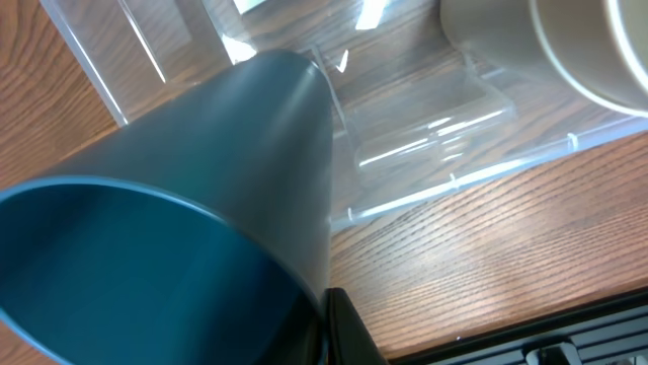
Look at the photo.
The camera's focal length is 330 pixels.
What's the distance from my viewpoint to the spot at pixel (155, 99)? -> 29.0 centimeters
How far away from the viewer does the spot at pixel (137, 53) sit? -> 27.5 centimeters
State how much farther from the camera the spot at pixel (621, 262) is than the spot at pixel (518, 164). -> 16.0 centimeters
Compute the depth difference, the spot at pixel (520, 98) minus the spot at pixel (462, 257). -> -6.2 centimeters
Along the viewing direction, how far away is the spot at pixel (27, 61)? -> 28.9 centimeters
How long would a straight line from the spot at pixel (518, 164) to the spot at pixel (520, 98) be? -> 14.7 centimeters
